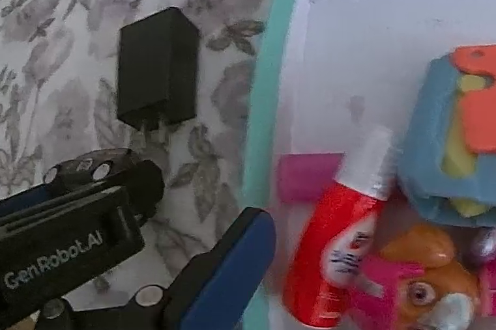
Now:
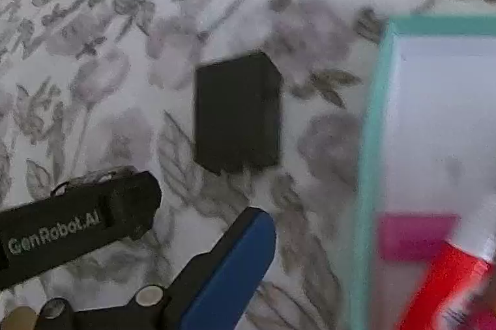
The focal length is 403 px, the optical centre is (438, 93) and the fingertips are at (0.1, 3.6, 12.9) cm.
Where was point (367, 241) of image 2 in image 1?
[256, 183]
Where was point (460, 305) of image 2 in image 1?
[347, 247]
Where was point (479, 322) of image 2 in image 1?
[364, 265]
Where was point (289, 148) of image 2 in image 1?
[203, 98]
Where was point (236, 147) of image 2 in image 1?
[150, 100]
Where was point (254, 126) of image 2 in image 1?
[165, 78]
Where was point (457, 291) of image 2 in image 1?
[343, 232]
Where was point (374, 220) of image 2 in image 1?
[271, 162]
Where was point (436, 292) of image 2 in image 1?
[322, 234]
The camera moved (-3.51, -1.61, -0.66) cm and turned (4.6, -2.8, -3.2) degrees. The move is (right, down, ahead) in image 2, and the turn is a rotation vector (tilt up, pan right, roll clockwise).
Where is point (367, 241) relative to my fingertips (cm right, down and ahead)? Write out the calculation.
In image 1: (256, 183)
Lens distortion: too large to triangulate
Depth by eye: about 14.2 cm
Right of the camera: about -2.6 cm
Down from the camera: about 5.5 cm
Offset = (right, down, depth) - fingertips = (-2.6, 5.5, 14.2) - (0.1, 3.6, 12.9) = (-2.7, 1.9, 1.3) cm
Would closing now pinch that exact spot? no
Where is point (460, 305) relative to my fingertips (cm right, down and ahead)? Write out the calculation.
In image 1: (347, 247)
Lens distortion: too large to triangulate
Depth by eye: about 12.7 cm
Right of the camera: about 0.8 cm
Down from the camera: about 7.4 cm
Offset = (right, down, depth) - fingertips = (0.8, 7.4, 12.7) - (0.1, 3.6, 12.9) = (0.7, 3.8, -0.2) cm
Would closing now pinch that exact spot? no
